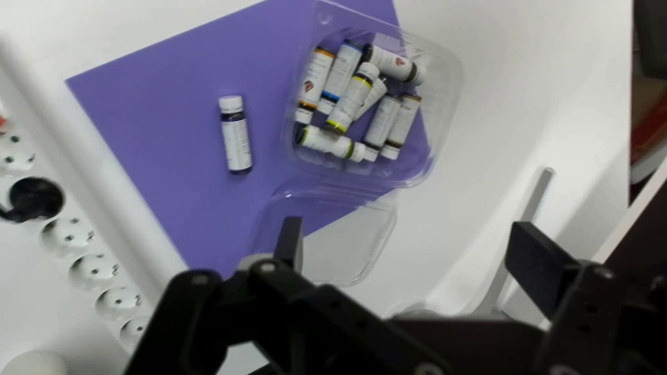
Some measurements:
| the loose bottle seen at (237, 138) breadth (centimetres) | 2.6 |
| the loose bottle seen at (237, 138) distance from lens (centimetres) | 38.2 |
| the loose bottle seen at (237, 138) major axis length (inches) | 3.0 |
